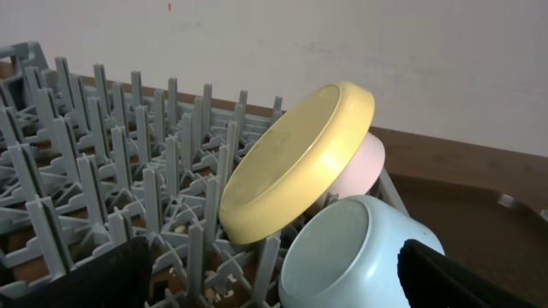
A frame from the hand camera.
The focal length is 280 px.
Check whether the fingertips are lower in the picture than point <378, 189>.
Yes

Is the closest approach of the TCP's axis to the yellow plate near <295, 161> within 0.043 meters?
Yes

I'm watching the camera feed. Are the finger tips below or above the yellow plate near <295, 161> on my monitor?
Below

